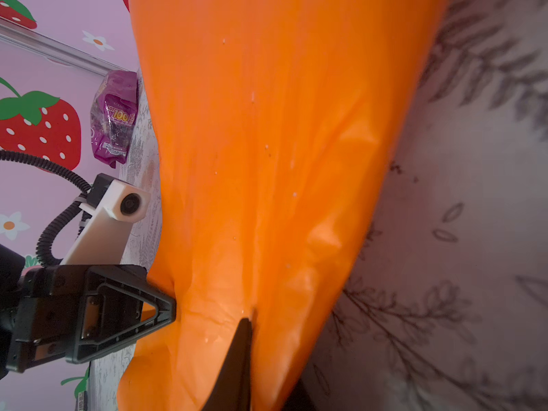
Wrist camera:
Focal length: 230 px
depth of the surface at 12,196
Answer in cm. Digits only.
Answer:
50.9
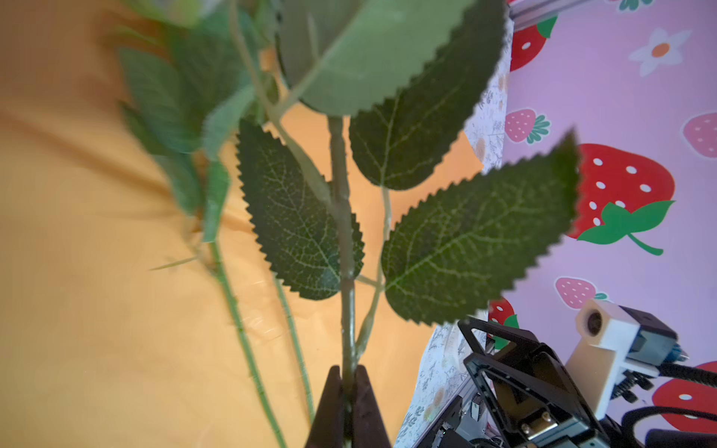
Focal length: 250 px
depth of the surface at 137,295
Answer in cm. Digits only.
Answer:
15.7
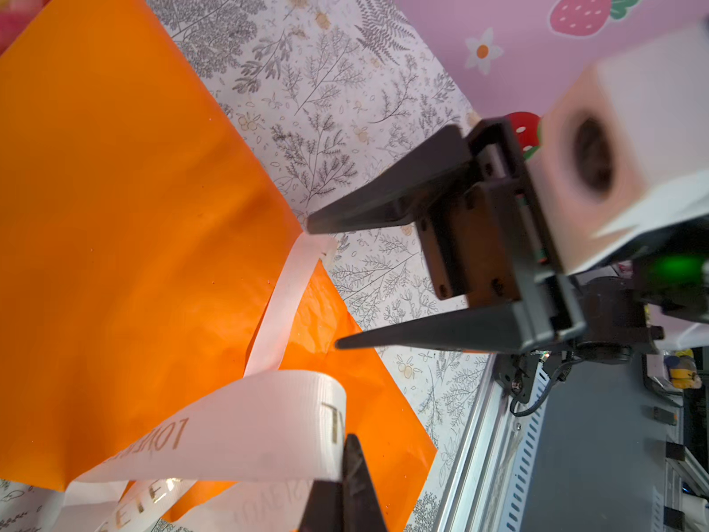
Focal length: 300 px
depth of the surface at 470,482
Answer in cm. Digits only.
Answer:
35.0
